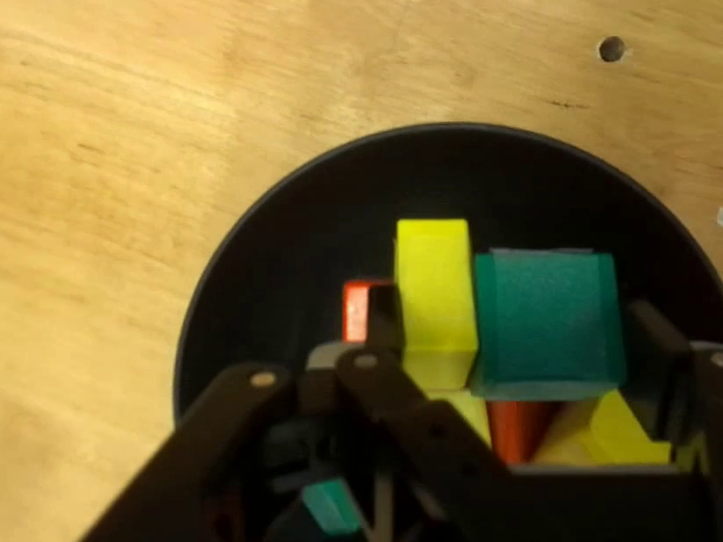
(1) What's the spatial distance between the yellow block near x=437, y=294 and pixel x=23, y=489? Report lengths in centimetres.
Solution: Approximately 23.4 centimetres
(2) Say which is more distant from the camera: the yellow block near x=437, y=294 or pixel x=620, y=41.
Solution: Pixel x=620, y=41
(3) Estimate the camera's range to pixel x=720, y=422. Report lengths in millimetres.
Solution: Approximately 94 millimetres
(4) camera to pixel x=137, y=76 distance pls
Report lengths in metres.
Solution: Approximately 0.276 metres
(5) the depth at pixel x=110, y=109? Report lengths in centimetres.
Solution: Approximately 27.9 centimetres
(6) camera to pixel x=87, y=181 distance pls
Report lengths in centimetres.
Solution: Approximately 28.3 centimetres
